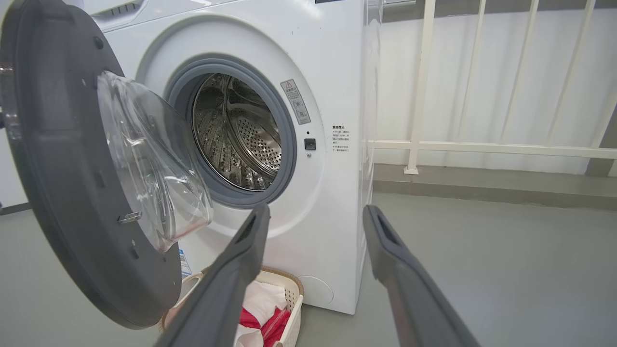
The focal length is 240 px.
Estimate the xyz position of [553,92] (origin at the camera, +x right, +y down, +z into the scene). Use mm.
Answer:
(1167, -473, 1060)

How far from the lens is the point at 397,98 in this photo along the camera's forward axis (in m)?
1.312

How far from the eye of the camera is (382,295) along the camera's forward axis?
2.287ft

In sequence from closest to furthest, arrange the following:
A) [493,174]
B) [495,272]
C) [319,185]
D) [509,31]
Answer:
[319,185] → [495,272] → [509,31] → [493,174]

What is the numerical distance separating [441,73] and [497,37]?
0.270 metres

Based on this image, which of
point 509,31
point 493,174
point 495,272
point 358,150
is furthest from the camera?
point 493,174

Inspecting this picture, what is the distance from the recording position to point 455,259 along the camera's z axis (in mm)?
810

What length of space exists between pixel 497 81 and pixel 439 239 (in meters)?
0.875

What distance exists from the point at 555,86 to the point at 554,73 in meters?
0.063

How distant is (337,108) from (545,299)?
2.624 feet

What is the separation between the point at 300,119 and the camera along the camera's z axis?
454 millimetres

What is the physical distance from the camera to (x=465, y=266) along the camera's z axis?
77.8 cm

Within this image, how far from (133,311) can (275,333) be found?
0.390 m

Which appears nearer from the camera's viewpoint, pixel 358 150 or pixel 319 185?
pixel 358 150

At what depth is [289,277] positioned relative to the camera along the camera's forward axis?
0.602 meters

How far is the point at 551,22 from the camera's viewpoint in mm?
965

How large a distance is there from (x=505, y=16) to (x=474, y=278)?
1.179 meters

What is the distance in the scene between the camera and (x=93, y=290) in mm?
236

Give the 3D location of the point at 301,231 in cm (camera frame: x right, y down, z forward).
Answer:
(-1.2, 9.0, 54.6)

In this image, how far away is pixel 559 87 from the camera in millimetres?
1043

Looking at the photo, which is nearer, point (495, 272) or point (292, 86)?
point (292, 86)

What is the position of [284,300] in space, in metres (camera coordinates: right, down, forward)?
(-0.058, 0.278, 0.609)

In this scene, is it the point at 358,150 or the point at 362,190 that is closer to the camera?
the point at 358,150
